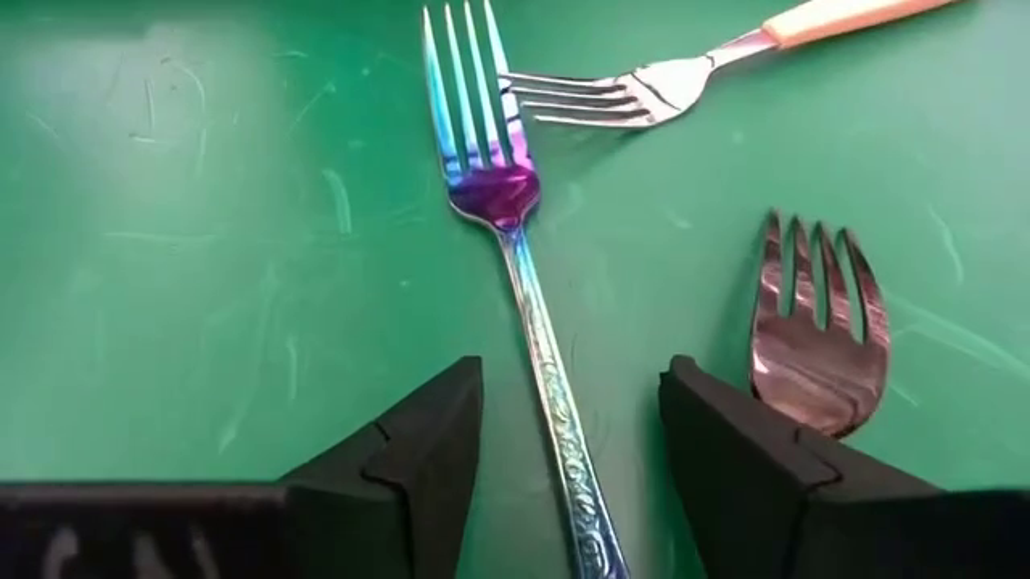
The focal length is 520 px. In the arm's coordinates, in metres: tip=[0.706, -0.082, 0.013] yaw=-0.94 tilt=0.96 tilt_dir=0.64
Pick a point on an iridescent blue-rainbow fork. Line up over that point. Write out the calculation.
Iridescent blue-rainbow fork: pixel (514, 264)
Spot straight below the gripper: (572, 380)
Error right in the picture ~ -0.012 m
Error up in the picture ~ 0.024 m
Picture right, in the arm's axes = (cos(yaw), sin(yaw)) = (cos(-0.94), sin(-0.94)) = (0.590, -0.808)
Picture up, in the arm's axes = (-sin(yaw), cos(yaw)) = (0.808, 0.590)
Move = error right * picture right + error up * picture up = -0.012 * (0.590, -0.808) + 0.024 * (0.808, 0.590) = (0.012, 0.024) m
Goal = tip + move = (0.706, -0.082) + (0.012, 0.024) = (0.718, -0.058) m
Distance to move = sqrt(0.012**2 + 0.024**2) = 0.027 m
Already lined up (within 0.02 m)? 0.027 >= 0.02, so no
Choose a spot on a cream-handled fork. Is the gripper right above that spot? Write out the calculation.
Cream-handled fork: pixel (707, 65)
Spot straight below the gripper: (572, 380)
Error right in the picture ~ 0.042 m
Error up in the picture ~ 0.090 m
Picture right, in the arm's axes = (cos(yaw), sin(yaw)) = (cos(-0.94), sin(-0.94)) = (0.590, -0.808)
Picture up, in the arm's axes = (-sin(yaw), cos(yaw)) = (0.808, 0.590)
Move = error right * picture right + error up * picture up = 0.042 * (0.590, -0.808) + 0.090 * (0.808, 0.590) = (0.098, 0.019) m
Goal = tip + move = (0.706, -0.082) + (0.098, 0.019) = (0.804, -0.063) m
Distance to move = sqrt(0.098**2 + 0.019**2) = 0.100 m
Lined up (within 0.02 m)? 0.100 >= 0.02, so no
